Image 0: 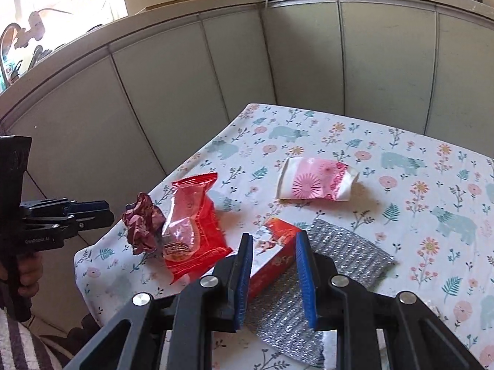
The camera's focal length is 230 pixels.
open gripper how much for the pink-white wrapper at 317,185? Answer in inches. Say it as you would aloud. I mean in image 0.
Two inches.
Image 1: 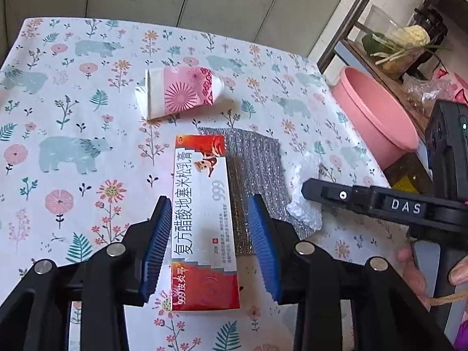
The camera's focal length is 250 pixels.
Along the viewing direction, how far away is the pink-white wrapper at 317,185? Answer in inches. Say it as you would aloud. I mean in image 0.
Nine inches.
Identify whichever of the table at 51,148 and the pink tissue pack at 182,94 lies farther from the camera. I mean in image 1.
The pink tissue pack.
